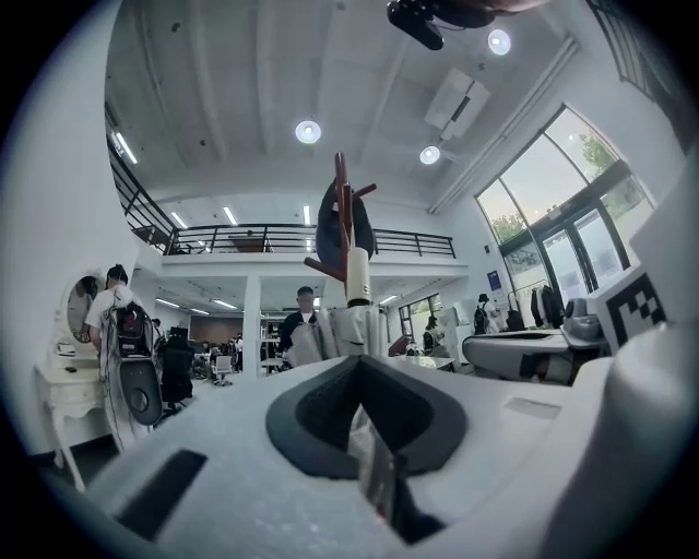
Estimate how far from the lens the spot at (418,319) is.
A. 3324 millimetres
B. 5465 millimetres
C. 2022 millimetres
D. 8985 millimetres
B.
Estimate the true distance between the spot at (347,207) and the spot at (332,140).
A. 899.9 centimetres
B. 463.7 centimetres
B.
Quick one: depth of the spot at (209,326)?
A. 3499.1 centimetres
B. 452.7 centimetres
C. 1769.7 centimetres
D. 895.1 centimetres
B.
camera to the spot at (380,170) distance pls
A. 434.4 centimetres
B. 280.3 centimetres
A.
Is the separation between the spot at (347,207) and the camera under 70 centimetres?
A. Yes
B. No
A.
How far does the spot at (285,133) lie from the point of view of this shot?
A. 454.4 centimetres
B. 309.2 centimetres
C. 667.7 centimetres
B.
